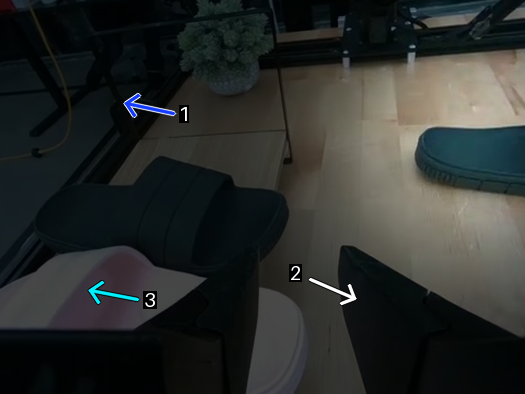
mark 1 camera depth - 59.3cm
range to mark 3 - 23.6cm
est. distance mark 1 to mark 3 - 43.3cm
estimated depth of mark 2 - 8.9cm
